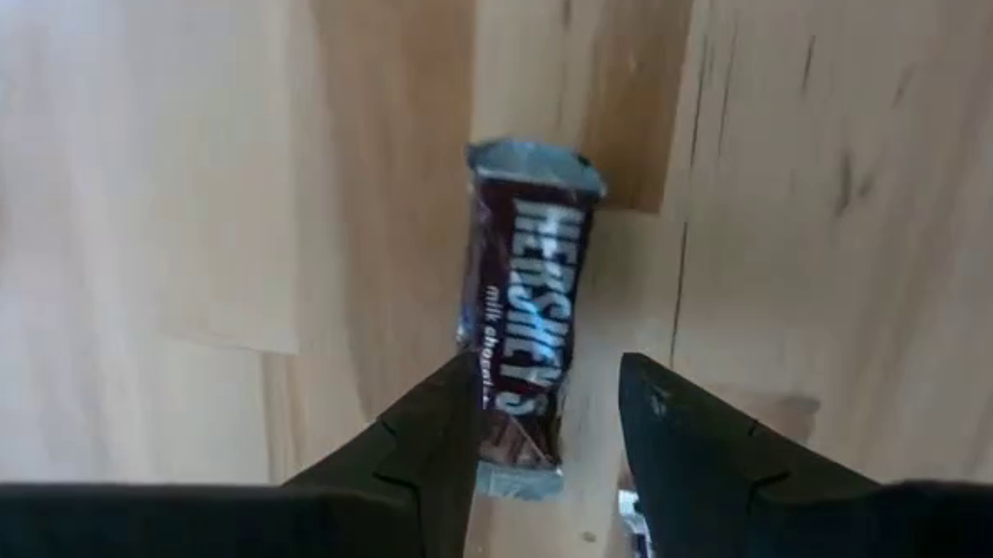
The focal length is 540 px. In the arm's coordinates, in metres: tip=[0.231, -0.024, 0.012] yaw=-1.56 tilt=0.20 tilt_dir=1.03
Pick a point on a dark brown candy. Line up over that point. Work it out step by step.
Dark brown candy: at (529, 323)
Where the gripper would land: (562, 355)
Offset right in the picture: about -0.008 m
Offset up in the picture: about 0.008 m
Picture right, in the arm's axes = (cos(yaw), sin(yaw)) = (cos(-1.56), sin(-1.56)) = (0.011, -1.000)
Picture up, in the arm's axes = (-sin(yaw), cos(yaw)) = (1.000, 0.011)
Move = offset right * picture right + offset up * picture up = -0.008 * (0.011, -1.000) + 0.008 * (1.000, 0.011) = (0.008, 0.008) m
New position = tip + move = (0.231, -0.024) + (0.008, 0.008) = (0.239, -0.016) m
Distance to move = sqrt(0.008^2 + 0.008^2) = 0.011 m
Lined up already (within 0.02 m)? 0.011 < 0.02, so yes
